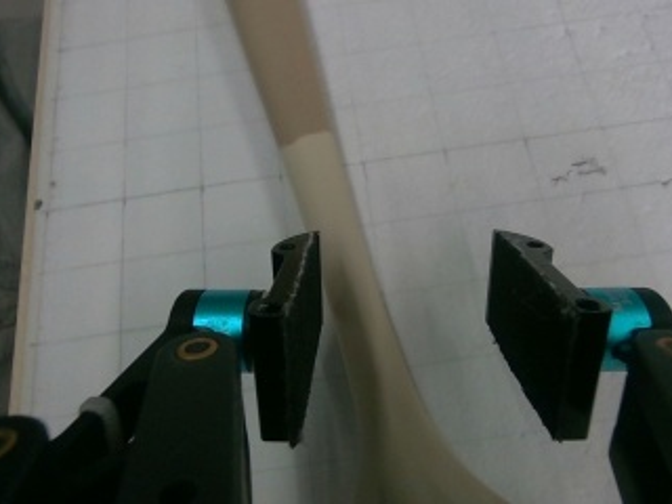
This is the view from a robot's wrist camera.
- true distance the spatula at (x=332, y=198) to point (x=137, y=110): 70 millimeters
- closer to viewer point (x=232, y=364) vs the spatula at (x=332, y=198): point (x=232, y=364)
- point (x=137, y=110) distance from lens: 146 millimeters
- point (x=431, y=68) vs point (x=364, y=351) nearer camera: point (x=364, y=351)
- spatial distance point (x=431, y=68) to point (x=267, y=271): 80 millimeters
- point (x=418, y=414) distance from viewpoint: 112 millimeters
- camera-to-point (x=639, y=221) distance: 121 millimeters
